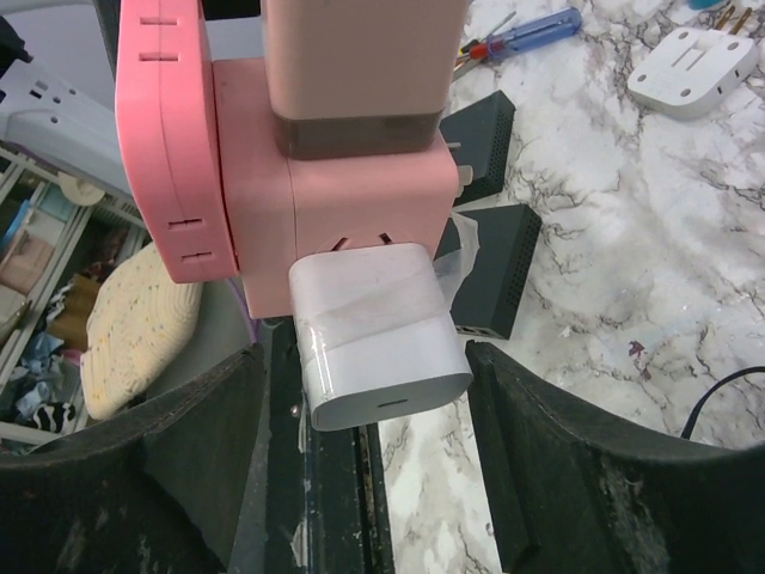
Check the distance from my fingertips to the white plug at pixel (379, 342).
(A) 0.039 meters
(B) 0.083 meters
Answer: (A) 0.039 meters
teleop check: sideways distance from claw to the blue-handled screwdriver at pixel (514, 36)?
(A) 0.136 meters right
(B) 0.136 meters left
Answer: (A) 0.136 meters right
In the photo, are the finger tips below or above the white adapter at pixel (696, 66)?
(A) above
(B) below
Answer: (B) below
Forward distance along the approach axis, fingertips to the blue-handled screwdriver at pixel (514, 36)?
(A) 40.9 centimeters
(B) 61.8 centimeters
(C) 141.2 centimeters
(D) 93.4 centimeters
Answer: (A) 40.9 centimeters
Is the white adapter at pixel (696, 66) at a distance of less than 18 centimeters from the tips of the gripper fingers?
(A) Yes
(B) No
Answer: (B) No
